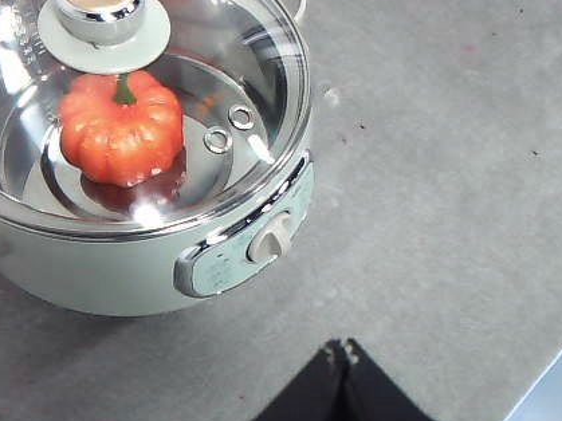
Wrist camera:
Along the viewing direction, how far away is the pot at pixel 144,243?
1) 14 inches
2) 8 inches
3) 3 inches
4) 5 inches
1) 14 inches
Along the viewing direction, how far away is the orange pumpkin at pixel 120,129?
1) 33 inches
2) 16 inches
2) 16 inches
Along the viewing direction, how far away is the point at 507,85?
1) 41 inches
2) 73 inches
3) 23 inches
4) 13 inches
3) 23 inches
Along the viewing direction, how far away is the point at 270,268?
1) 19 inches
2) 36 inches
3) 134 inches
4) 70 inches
1) 19 inches
